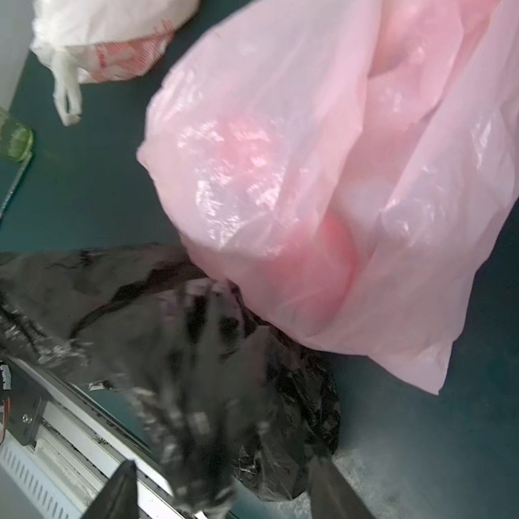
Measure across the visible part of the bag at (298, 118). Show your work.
True size ≈ 21.1 cm
Opposite edges: (170, 71), (515, 199)
Size in the image = √((515 − 170)² + (199 − 71)²) = 368 px
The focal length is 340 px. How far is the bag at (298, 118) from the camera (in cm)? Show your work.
Distance from the camera = focal length × true size ÷ size in the image = 340 × 21.1 ÷ 368 = 19.5 cm
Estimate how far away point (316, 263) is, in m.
0.22
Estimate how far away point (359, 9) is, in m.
0.19
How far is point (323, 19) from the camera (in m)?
0.20
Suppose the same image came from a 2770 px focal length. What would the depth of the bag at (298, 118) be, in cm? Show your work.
Distance from the camera = focal length × true size ÷ size in the image = 2770 × 21.1 ÷ 368 = 158.8 cm
